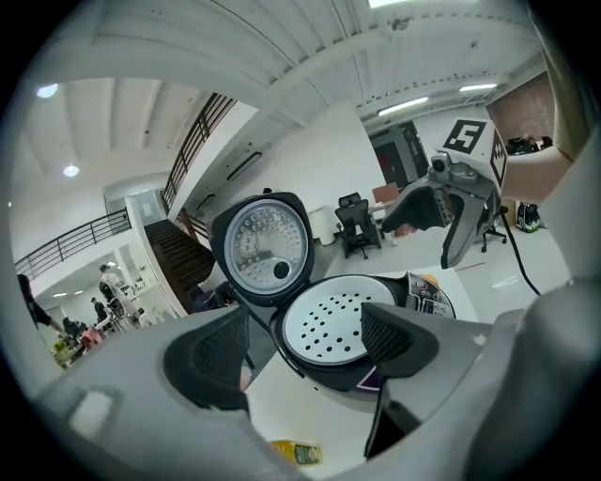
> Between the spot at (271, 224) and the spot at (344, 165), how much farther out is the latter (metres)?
~2.11 metres
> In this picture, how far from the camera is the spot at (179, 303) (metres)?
~1.61 metres
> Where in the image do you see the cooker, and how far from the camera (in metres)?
(343, 328), 0.26 metres
